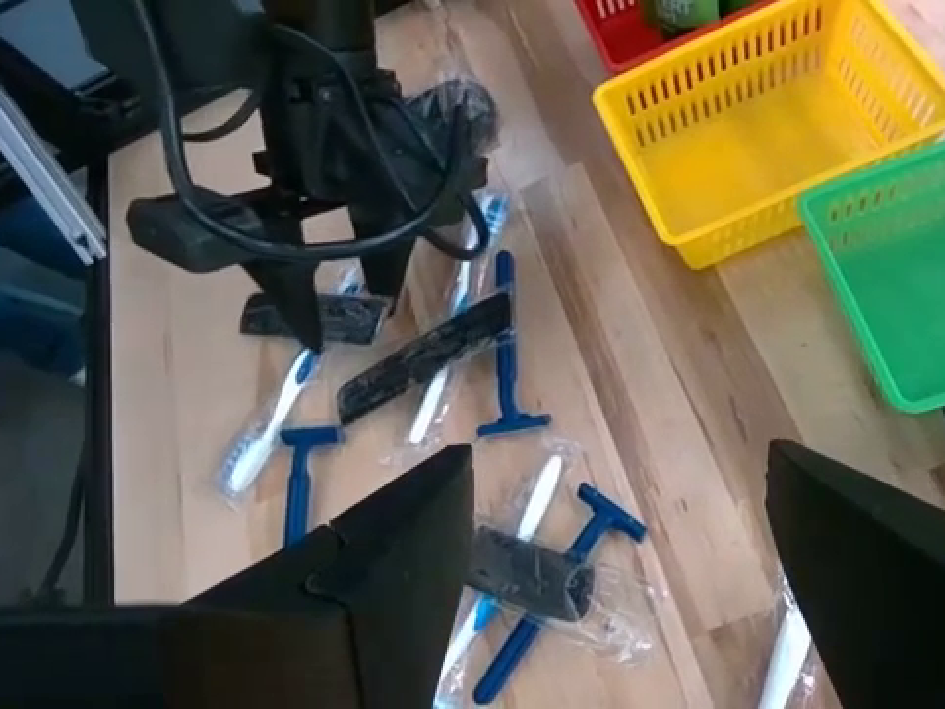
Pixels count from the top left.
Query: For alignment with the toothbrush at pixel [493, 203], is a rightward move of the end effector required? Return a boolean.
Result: False
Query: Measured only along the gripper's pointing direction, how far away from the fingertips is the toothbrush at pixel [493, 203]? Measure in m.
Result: ~0.321m.
